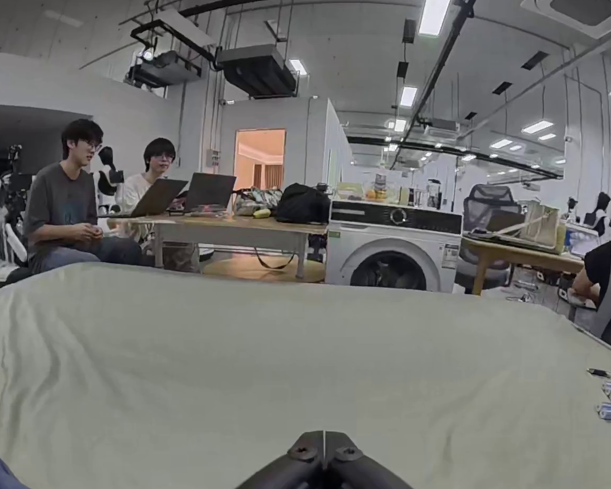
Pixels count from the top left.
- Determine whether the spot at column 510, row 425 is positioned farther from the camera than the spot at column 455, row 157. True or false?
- false
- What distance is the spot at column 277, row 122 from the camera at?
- about 6.16 metres
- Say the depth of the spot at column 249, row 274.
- about 1.61 metres
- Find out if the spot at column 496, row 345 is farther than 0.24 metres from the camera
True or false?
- true
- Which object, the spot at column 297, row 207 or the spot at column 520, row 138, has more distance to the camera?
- the spot at column 520, row 138
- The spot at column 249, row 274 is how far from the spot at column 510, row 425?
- about 1.45 metres
